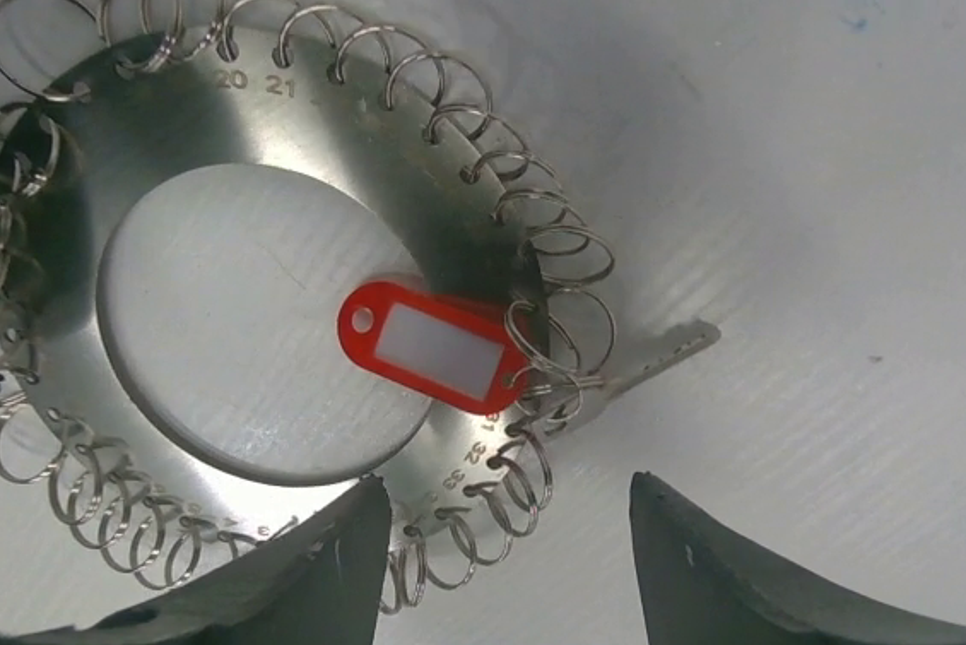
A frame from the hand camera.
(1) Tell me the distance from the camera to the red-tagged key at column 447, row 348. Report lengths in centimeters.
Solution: About 16 cm.
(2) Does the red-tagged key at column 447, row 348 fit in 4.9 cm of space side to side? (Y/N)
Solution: Y.
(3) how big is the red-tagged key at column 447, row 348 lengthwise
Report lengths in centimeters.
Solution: About 5 cm.
